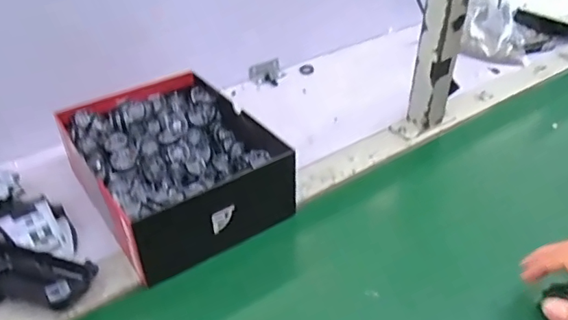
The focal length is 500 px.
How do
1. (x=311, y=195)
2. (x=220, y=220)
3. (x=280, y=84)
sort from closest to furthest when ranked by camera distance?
(x=220, y=220), (x=311, y=195), (x=280, y=84)

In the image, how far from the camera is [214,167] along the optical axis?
609 mm

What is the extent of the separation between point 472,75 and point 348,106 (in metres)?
0.24

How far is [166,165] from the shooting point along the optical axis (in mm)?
595

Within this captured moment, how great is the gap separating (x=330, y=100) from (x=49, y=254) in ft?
1.49

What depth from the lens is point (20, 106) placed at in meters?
1.17

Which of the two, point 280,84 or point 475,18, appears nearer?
point 280,84

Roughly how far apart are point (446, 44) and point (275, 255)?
34.0 cm

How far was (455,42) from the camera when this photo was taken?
0.63 meters

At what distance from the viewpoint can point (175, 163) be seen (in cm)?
60.0

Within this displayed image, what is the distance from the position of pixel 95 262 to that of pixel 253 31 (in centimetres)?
66.2

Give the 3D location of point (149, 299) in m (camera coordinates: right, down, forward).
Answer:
(-0.146, 0.151, 0.543)

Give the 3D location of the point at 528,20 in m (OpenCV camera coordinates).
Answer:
(0.466, -0.265, 0.958)

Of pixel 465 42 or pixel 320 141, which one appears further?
pixel 465 42

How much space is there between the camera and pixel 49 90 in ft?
3.98

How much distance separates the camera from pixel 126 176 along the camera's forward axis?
542mm

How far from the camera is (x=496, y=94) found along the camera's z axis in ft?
2.60

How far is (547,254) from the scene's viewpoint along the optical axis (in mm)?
449

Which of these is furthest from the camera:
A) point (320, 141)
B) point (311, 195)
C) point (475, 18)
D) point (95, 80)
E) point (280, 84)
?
point (95, 80)

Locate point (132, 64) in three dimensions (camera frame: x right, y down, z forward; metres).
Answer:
(-0.388, -0.245, 1.287)

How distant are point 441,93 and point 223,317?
40.9 cm

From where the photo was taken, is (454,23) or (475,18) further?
(475,18)

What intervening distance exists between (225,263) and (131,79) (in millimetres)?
856
